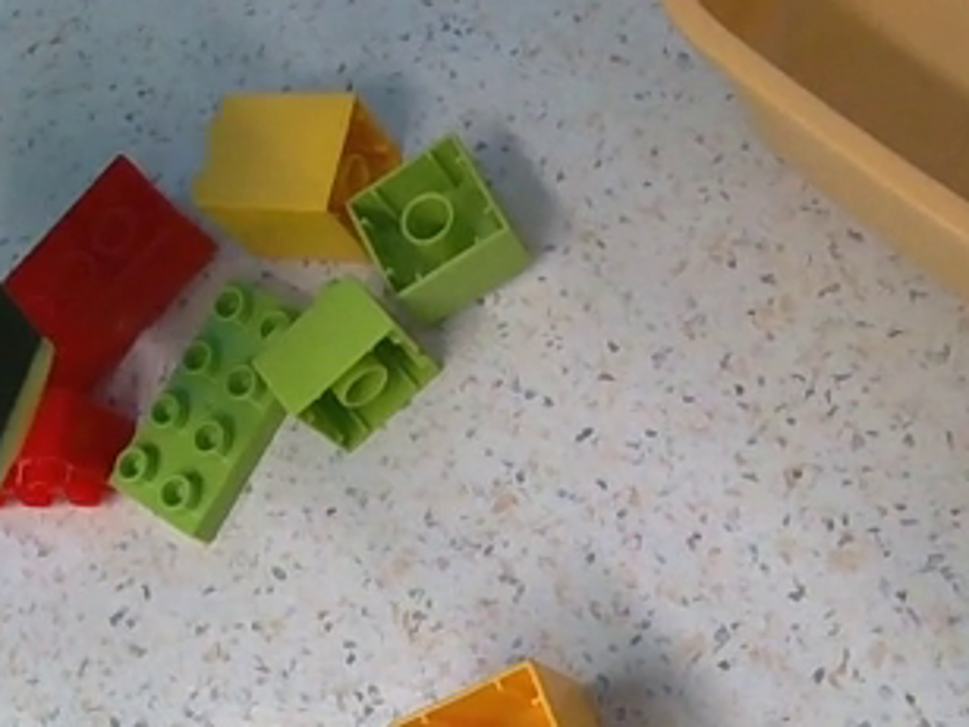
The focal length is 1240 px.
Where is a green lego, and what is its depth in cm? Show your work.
Position in the image: (442, 240)
Endpoints: (398, 172), (477, 297)
Apparent span = √((477 - 398)² + (297 - 172)²) = 148 px
Physical span ≈ 3.6 cm
Depth = focal length · physical span / apparent span = 1240 · 3.6 / 148 = 30.2 cm
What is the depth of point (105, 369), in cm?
33.8
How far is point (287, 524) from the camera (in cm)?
30.8
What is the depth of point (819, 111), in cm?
21.3
